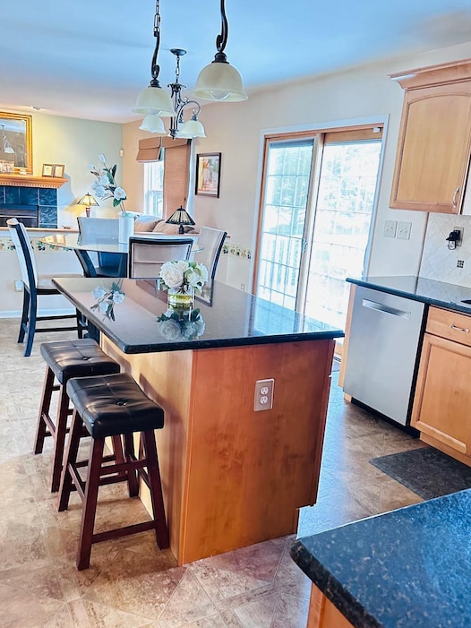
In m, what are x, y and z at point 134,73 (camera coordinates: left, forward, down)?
(0.97, 5.10, -2.32)

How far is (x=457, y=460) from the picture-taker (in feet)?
10.2

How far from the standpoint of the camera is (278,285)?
5472 mm

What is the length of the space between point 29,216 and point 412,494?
27.4 feet

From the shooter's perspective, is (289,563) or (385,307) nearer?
(289,563)

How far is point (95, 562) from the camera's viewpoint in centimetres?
202

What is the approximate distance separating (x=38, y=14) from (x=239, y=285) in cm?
334

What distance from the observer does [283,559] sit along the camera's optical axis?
7.00 ft

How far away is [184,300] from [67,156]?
801 centimetres

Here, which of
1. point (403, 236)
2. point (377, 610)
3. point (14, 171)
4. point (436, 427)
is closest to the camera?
point (377, 610)

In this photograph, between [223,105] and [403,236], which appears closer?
[403,236]

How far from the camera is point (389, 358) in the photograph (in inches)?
132

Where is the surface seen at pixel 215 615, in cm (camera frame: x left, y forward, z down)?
(7, 181, 105)

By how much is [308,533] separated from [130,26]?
11.1 ft

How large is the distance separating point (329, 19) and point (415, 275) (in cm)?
177

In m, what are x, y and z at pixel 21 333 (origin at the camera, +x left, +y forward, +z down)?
(1.88, 4.60, 0.17)

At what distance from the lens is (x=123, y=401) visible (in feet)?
6.53

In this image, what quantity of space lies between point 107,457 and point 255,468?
703 mm

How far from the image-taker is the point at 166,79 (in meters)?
5.27

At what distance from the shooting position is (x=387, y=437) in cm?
334

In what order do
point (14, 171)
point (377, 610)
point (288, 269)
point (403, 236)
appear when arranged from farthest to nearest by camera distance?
1. point (14, 171)
2. point (288, 269)
3. point (403, 236)
4. point (377, 610)

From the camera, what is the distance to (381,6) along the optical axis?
2927mm
